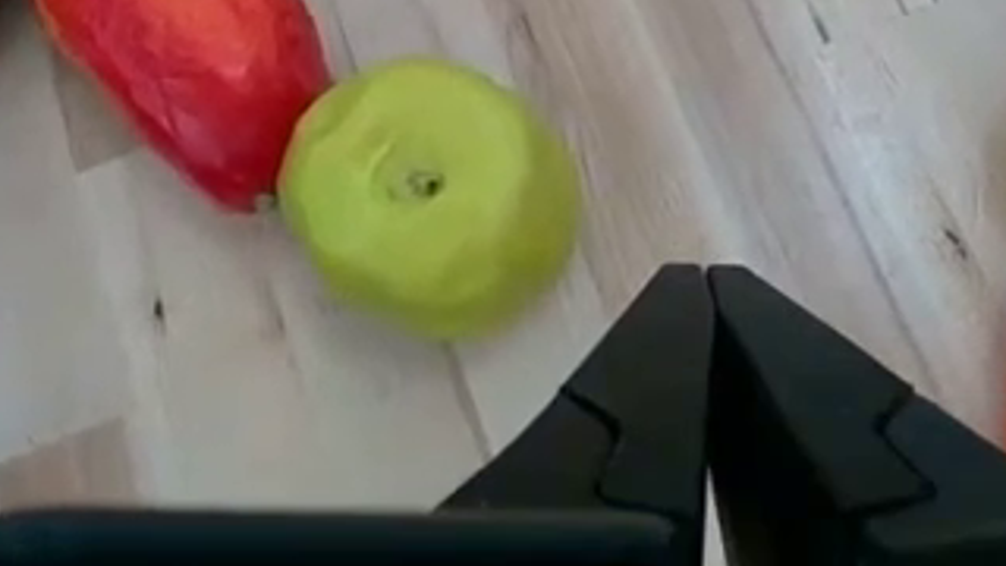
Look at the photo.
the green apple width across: 72 mm
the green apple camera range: 240 mm
